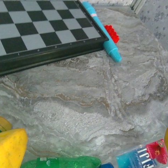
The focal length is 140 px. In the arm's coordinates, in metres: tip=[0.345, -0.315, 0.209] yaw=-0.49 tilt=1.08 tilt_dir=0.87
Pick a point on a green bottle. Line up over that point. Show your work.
Green bottle: pixel (63, 163)
Spot straight below the gripper: (61, 157)
Offset right in the picture ≈ 0.002 m
Offset up in the picture ≈ -0.007 m
Picture right, in the arm's axes = (cos(yaw), sin(yaw)) = (cos(-0.49), sin(-0.49)) = (0.882, -0.471)
Picture up, in the arm's axes = (-sin(yaw), cos(yaw)) = (0.471, 0.882)
Move = offset right * picture right + offset up * picture up = 0.002 * (0.882, -0.471) + (-0.007) * (0.471, 0.882) = (-0.002, -0.007) m
New position = tip + move = (0.345, -0.315) + (-0.002, -0.007) = (0.343, -0.322) m
Distance to move = sqrt((-0.002)^2 + (-0.007)^2) = 0.007 m
Lined up before the move (within 0.02 m)? 0.007 < 0.02, so yes
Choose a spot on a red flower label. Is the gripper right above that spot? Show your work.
Red flower label: pixel (158, 152)
Spot straight below the gripper: (61, 157)
Offset right in the picture ≈ 0.175 m
Offset up in the picture ≈ 0.015 m
Picture right, in the arm's axes = (cos(yaw), sin(yaw)) = (cos(-0.49), sin(-0.49)) = (0.882, -0.471)
Picture up, in the arm's axes = (-sin(yaw), cos(yaw)) = (0.471, 0.882)
Move = offset right * picture right + offset up * picture up = 0.175 * (0.882, -0.471) + 0.015 * (0.471, 0.882) = (0.161, -0.069) m
New position = tip + move = (0.345, -0.315) + (0.161, -0.069) = (0.506, -0.384) m
Distance to move = sqrt(0.161^2 + (-0.069)^2) = 0.175 m
Lined up (within 0.02 m)? 0.175 >= 0.02, so no
